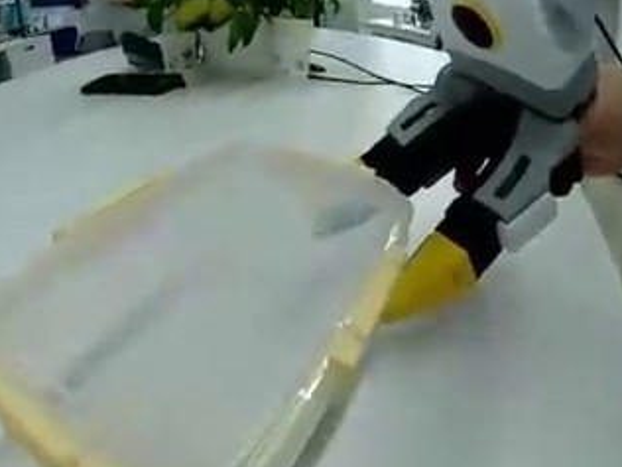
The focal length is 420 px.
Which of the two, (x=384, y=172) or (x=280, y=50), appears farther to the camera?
(x=280, y=50)

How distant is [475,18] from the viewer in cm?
15.7

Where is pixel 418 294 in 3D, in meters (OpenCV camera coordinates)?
(0.047, 0.024, 0.176)

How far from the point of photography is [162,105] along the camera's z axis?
529 millimetres

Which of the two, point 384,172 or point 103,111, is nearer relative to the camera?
point 384,172

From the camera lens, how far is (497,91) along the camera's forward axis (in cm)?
19.6

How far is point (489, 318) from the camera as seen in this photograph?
0.240m

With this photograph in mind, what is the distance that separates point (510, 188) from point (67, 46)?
4.894 meters

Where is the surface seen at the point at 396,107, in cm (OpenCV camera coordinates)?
(14.2, -19.4, 62.3)

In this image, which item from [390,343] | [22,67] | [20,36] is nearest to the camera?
[390,343]

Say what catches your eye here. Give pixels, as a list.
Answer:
- yellow latches [38,436]
- clear container [186,332]

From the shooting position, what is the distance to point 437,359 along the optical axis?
0.207 meters

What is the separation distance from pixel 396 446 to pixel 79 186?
1.021 feet

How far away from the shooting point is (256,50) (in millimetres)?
635

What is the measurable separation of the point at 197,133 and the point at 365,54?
83.5 centimetres

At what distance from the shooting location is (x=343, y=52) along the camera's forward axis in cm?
110.4

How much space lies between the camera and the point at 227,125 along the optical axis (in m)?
0.462

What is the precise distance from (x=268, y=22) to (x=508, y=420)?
24.39 inches
